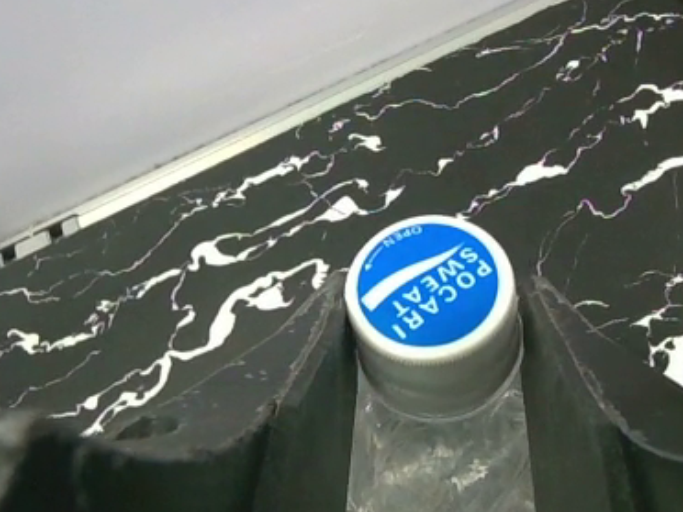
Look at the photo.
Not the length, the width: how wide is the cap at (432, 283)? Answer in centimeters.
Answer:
Around 3 centimeters, I'd say.
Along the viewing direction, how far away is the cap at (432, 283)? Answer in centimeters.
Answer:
Depth: 12 centimeters.
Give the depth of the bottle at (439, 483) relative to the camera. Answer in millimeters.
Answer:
Close to 150 millimeters.
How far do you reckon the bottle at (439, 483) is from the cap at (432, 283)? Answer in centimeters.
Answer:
Somewhere around 5 centimeters.
